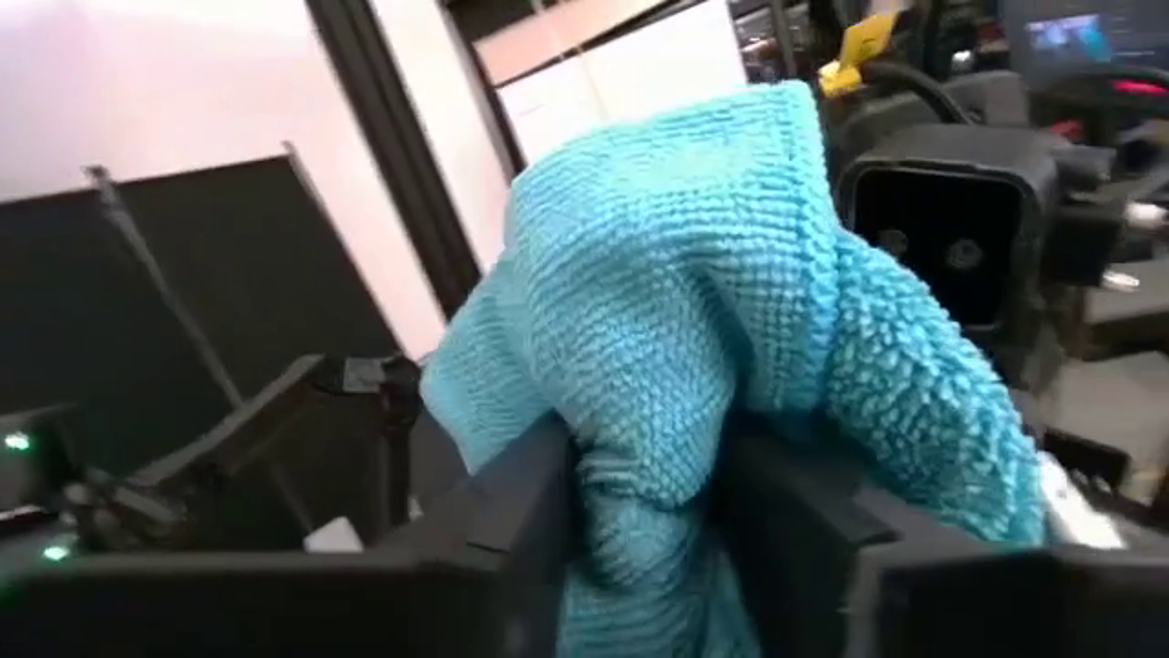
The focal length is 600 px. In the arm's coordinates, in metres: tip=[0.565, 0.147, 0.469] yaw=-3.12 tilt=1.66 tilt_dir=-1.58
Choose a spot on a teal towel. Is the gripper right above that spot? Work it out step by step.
Teal towel: pixel (684, 298)
Where the gripper would land: (651, 431)
Gap right in the picture ≈ 0.012 m
Gap up in the picture ≈ -0.016 m, ignoring height (the point only appears above the landing spot because of the viewpoint)
Picture right, in the arm's axes = (cos(yaw), sin(yaw)) = (cos(-3.12), sin(-3.12)) = (-1.000, -0.022)
Picture up, in the arm's axes = (-sin(yaw), cos(yaw)) = (0.022, -1.000)
Move = gap right × picture right + gap up × picture up = 0.012 × (-1.000, -0.022) + (-0.016) × (0.022, -1.000) = (-0.012, 0.016) m
Target = tip + move = (0.565, 0.147) + (-0.012, 0.016) = (0.553, 0.163) m
Length of the move = √((-0.012)² + 0.016²) = 0.02000 m
Lined up (within 0.02 m)? 0.02000 ≥ 0.02, so no
